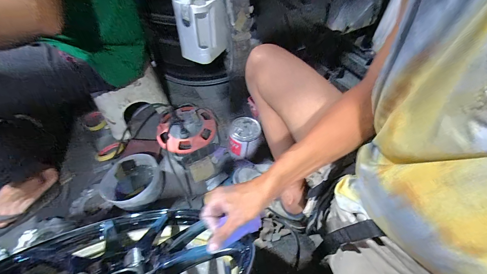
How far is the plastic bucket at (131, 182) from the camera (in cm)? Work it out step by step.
Opposite edges: (99, 184), (164, 184)
Physical span ≈ 20.0 cm
Span in pixels = 164 - 99 = 65 px
Focal length ≈ 220 px
Depth = focal length × physical span / span in pixels = 220 × 20.0 / 65 = 67.7 cm
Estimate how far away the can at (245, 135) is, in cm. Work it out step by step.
Opposite edges: (244, 116), (244, 159)
Physical span ≈ 14.7 cm
Span in pixels = 159 - 116 = 43 px
Depth = focal length × physical span / span in pixels = 220 × 14.7 / 43 = 75.2 cm
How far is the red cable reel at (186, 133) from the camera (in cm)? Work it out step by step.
Opposite edges: (156, 131), (217, 131)
Physical span ≈ 21.3 cm
Span in pixels = 217 - 156 = 61 px
Depth = focal length × physical span / span in pixels = 220 × 21.3 / 61 = 76.8 cm
